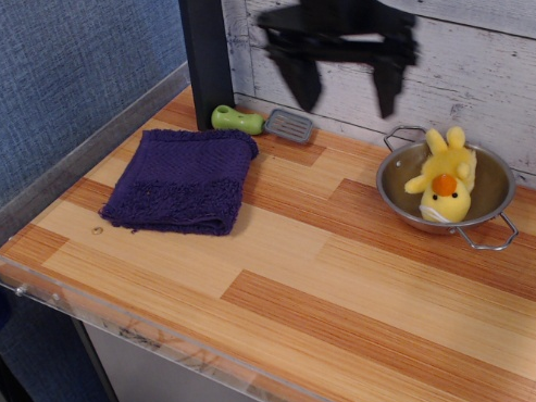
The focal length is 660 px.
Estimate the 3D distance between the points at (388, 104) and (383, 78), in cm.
2.2
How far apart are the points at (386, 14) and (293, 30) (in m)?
0.057
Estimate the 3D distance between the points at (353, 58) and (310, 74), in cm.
4.3
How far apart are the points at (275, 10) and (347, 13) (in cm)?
5.8
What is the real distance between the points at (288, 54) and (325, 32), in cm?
3.4
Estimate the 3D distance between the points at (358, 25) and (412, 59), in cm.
3.8
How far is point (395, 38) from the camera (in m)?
0.390
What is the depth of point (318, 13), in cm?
38.1
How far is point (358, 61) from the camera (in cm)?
40.9
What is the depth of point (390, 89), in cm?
40.6
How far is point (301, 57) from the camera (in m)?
0.424
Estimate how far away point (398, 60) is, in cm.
39.7
